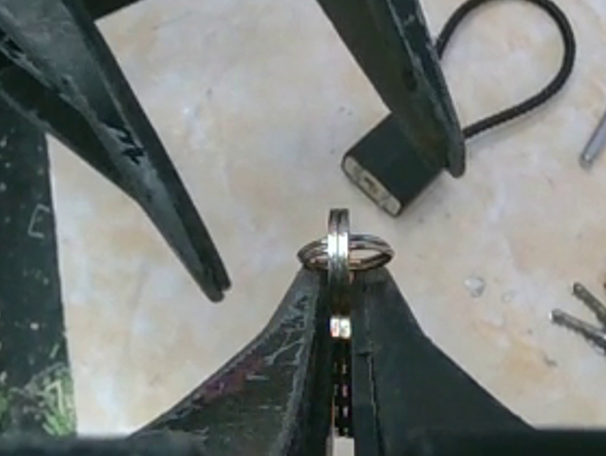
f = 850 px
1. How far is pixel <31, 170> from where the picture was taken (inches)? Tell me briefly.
From the viewpoint of this photo, pixel <31, 170> is 14.3 inches away.
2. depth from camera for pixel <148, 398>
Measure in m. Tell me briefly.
Pixel <148, 398> appears at a camera distance of 0.333 metres.
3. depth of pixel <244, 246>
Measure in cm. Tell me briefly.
From where the picture was taken, pixel <244, 246> is about 35.5 centimetres away.
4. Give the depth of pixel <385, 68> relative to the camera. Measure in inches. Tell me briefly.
The z-distance from the camera to pixel <385, 68> is 6.4 inches.
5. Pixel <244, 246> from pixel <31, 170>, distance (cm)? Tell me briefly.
The 3D distance between pixel <244, 246> and pixel <31, 170> comes to 9.5 centimetres.
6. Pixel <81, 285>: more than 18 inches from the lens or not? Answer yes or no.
No
